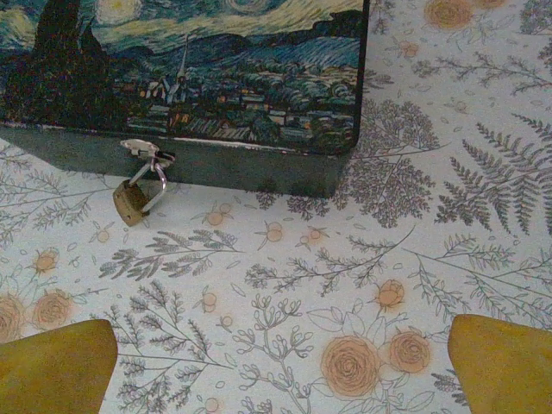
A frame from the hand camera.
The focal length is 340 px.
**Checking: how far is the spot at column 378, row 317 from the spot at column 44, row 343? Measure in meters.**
Around 0.205 m.

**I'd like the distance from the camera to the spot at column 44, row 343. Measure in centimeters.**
Around 7.7 cm.

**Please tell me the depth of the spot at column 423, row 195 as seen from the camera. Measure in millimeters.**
Around 254 mm.

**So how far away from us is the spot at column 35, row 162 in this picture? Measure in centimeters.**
Around 28.4 cm.

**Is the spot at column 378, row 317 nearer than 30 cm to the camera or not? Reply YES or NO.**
YES.

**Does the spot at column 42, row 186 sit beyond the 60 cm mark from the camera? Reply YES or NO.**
NO.

